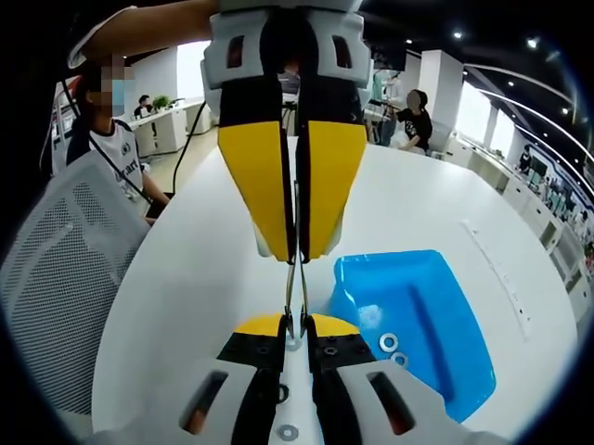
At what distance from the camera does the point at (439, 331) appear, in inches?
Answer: approx. 5.5 in
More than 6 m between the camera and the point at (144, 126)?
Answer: no
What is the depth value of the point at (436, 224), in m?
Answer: approx. 0.296 m
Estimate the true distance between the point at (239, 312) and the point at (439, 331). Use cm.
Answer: approx. 20.1 cm
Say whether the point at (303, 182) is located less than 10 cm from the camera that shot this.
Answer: yes
